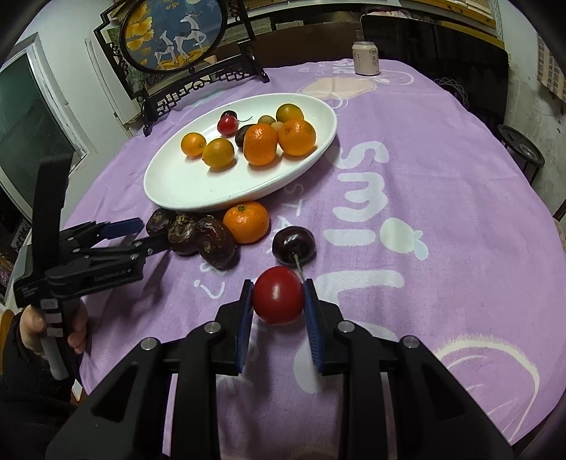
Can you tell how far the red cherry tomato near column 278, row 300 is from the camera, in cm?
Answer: 10.3 cm
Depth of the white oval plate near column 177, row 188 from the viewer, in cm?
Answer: 25.1 cm
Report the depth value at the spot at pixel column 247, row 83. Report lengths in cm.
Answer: 53.1 cm
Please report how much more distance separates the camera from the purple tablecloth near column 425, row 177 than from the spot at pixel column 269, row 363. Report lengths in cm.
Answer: 5.6 cm
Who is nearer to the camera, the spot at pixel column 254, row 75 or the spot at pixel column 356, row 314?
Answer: The spot at pixel column 356, row 314
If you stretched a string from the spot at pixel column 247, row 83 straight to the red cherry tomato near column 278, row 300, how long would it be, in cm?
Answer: 64.2 cm
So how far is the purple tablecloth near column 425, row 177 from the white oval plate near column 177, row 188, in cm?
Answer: 28.4 cm
